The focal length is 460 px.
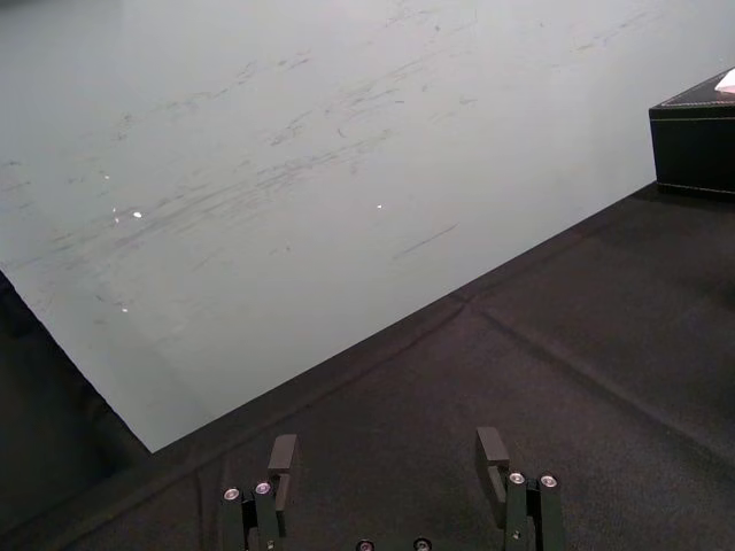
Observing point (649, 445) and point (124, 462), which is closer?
point (649, 445)

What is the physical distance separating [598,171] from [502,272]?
1.343ft

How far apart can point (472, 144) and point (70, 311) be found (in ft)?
2.095

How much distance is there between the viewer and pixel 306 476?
38.9cm

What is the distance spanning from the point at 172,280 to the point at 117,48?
30.3 centimetres

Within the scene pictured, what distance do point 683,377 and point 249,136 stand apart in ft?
1.830

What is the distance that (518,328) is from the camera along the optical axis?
44.6 cm

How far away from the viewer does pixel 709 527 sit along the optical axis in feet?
0.689

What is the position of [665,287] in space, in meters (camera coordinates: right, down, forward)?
(0.255, 0.010, 0.391)

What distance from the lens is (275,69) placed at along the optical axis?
609mm

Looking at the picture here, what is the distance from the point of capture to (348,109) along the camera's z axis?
2.138 ft

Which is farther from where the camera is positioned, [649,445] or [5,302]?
[5,302]

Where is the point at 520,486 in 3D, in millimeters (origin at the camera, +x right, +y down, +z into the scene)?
(44, 63, 135)

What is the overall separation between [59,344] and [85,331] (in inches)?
1.38

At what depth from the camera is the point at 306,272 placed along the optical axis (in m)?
0.703

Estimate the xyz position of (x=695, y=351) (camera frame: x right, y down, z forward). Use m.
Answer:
(0.224, 0.053, 0.312)

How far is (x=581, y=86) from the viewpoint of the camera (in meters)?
0.759

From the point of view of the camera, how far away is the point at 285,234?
0.675 metres

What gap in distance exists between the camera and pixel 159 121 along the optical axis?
587mm

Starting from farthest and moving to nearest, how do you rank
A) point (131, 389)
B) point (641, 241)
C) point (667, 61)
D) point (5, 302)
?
point (667, 61), point (131, 389), point (5, 302), point (641, 241)

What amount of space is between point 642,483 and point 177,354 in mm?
615

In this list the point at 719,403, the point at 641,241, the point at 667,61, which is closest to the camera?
the point at 719,403

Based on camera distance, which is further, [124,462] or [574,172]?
[574,172]
